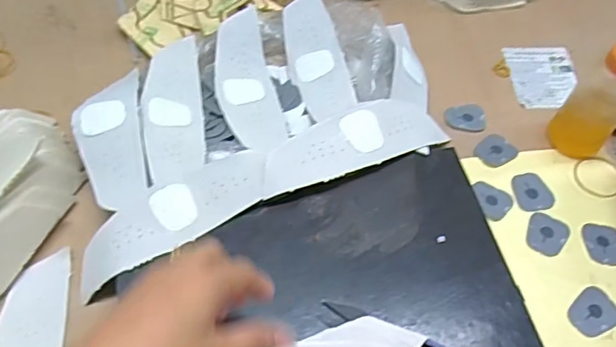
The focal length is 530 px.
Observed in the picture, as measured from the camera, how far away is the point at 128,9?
0.60 meters

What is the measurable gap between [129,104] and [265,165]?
13.8 cm

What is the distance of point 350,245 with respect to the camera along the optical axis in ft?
1.39

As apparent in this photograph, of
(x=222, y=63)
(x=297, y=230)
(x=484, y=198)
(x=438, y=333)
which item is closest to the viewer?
(x=438, y=333)

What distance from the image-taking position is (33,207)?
0.43 m

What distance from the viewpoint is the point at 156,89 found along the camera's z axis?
50.1 cm

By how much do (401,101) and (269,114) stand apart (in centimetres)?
12.4

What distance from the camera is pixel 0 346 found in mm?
393

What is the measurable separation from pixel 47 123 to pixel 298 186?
0.817ft

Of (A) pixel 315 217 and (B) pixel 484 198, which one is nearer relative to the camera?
(A) pixel 315 217

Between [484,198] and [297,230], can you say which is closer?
[297,230]

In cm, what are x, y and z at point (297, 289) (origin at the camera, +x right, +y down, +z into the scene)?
(-0.8, 8.7, 40.0)

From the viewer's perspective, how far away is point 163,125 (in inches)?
18.90

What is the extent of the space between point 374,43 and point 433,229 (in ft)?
0.61

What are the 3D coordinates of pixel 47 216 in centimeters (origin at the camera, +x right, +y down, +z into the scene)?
(-21.6, 3.6, 44.4)

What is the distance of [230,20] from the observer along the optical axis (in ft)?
1.82

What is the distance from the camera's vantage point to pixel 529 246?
0.45 metres

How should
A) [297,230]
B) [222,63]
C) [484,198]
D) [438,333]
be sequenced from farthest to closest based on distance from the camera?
[222,63]
[484,198]
[297,230]
[438,333]

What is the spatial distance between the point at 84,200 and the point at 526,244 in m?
0.38

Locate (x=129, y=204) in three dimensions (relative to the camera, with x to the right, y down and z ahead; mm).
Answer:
(-144, 25, 432)

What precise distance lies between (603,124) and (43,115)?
51.5 centimetres

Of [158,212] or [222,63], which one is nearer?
[158,212]

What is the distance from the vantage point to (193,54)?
540 mm
